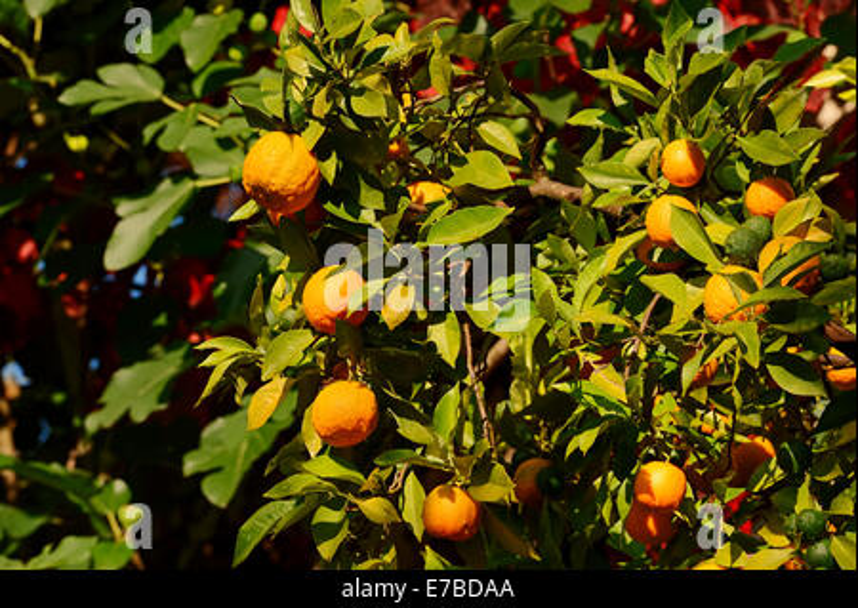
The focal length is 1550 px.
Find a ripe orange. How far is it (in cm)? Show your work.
Location: (281, 172)
Opposite edges: (264, 136), (298, 210)
Size in the image = √((298 - 264)² + (210 - 136)²) = 81 px
Real size ≈ 7.2 cm
Depth = focal length × real size / size in the image = 1550 × 7.2 / 81 = 137.8 cm
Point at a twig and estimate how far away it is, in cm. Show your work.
Location: (477, 391)
Opposite edges: (464, 323), (494, 454)
Size in the image = √((494 - 464)² + (454 - 323)²) = 134 px
Real size ≈ 12.3 cm
Depth = focal length × real size / size in the image = 1550 × 12.3 / 134 = 142.3 cm
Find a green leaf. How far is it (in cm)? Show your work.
Location: (233, 450)
Opposite edges: (203, 479), (296, 393)
Size in the image = √((296 - 203)² + (479 - 393)²) = 127 px
Real size ≈ 15.6 cm
Depth = focal length × real size / size in the image = 1550 × 15.6 / 127 = 190.4 cm
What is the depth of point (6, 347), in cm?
236.3
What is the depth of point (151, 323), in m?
2.14
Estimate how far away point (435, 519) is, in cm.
136.1
